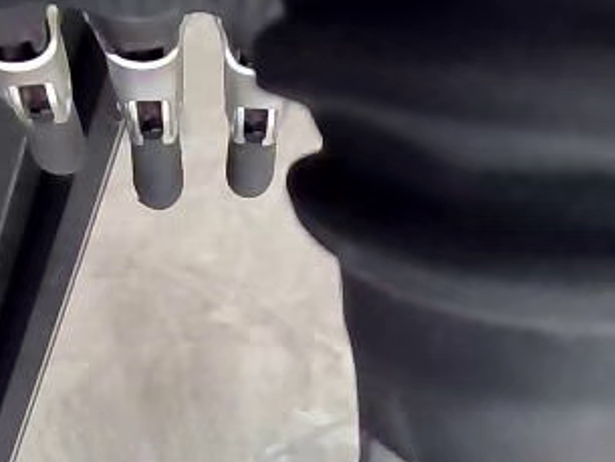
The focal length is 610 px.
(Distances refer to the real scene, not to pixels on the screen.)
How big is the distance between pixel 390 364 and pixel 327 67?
0.108ft

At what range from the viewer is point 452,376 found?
0.218ft

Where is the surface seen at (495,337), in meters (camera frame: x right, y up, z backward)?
(0.019, -0.011, -0.064)

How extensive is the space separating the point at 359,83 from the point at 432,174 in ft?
0.037

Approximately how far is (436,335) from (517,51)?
0.029m

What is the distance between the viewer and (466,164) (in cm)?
6.0

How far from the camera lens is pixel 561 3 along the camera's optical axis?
2.05 inches

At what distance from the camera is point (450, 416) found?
6.7cm

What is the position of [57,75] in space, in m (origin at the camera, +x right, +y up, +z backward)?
(-0.056, 0.035, -0.134)

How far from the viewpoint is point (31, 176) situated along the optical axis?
220 mm

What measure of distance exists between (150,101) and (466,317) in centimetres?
11.1

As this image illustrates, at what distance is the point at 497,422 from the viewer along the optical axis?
6.6 cm

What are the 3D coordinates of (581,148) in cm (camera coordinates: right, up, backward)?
(2.4, 0.7, -5.7)

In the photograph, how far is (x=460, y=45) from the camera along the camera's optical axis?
0.054 metres

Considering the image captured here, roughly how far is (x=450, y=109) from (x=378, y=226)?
0.046 ft

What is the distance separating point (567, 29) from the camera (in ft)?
0.172

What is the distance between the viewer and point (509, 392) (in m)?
0.065
